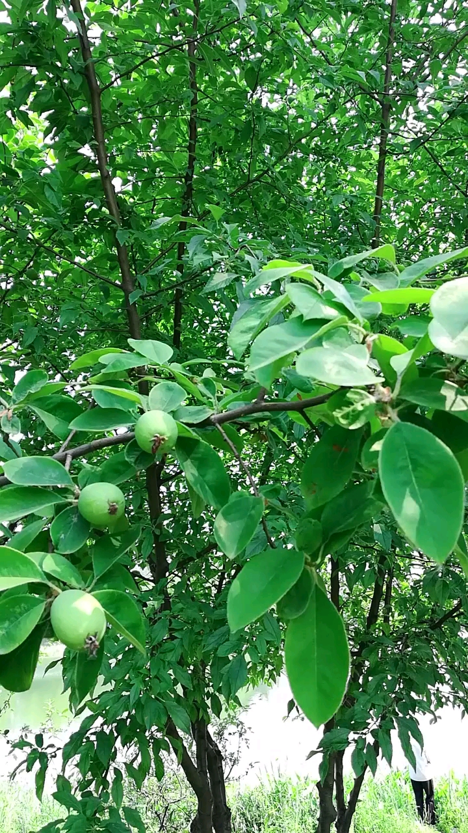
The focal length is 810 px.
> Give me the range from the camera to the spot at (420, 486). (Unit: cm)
38.0 cm
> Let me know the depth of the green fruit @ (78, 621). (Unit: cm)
43.7 cm
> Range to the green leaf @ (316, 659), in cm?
42.2 cm
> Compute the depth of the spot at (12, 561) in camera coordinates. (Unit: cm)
43.3 cm
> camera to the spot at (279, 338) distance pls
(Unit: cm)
44.5 cm
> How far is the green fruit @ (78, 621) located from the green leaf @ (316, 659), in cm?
12.9 cm
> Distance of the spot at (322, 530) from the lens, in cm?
45.9 cm
